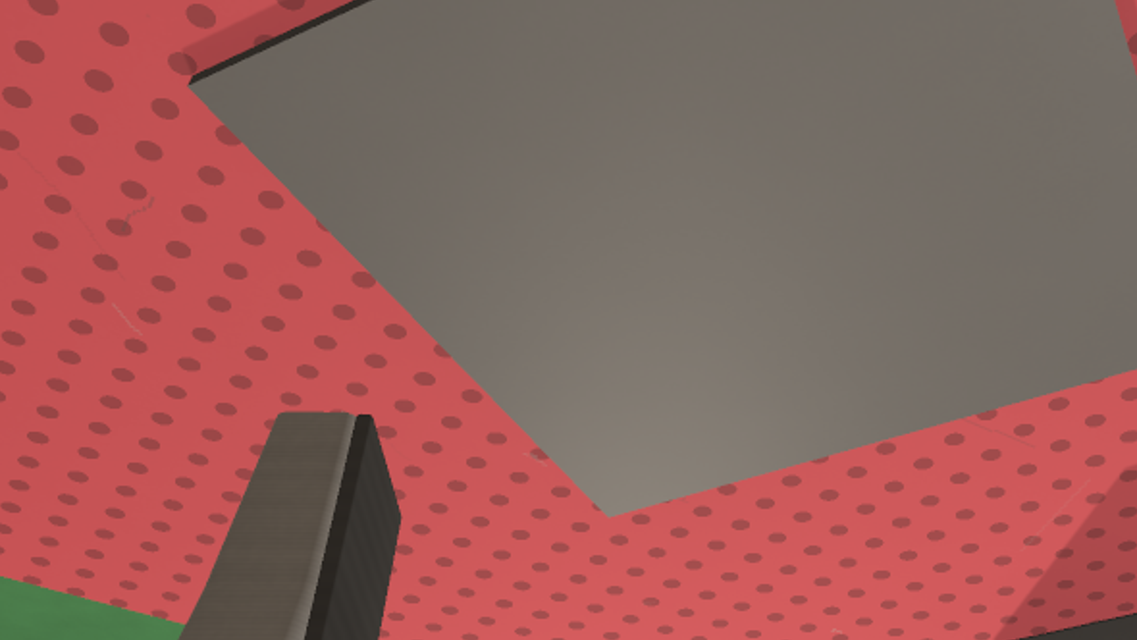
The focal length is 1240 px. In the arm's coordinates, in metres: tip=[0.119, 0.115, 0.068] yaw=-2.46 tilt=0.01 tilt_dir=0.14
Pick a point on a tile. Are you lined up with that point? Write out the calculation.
Tile: at (748, 155)
Going straight down, the gripper lands at: (764, 120)
Gap right in the image ≈ -0.002 m
Gap up in the image ≈ -0.006 m
Image right, in the arm's axes = (cos(yaw), sin(yaw)) = (cos(-2.46), sin(-2.46)) = (-0.777, -0.630)
Image up, in the arm's axes = (-sin(yaw), cos(yaw)) = (0.630, -0.777)
Move = gap right × image right + gap up × image up = -0.002 × (-0.777, -0.630) + (-0.006) × (0.630, -0.777) = (-0.002, 0.006) m
New position = tip + move = (0.119, 0.115) + (-0.002, 0.006) = (0.117, 0.121) m
Distance to move = √((-0.002)² + 0.006²) = 0.006 m
Lined up (within 0.02 m)? 0.006 < 0.02, so yes
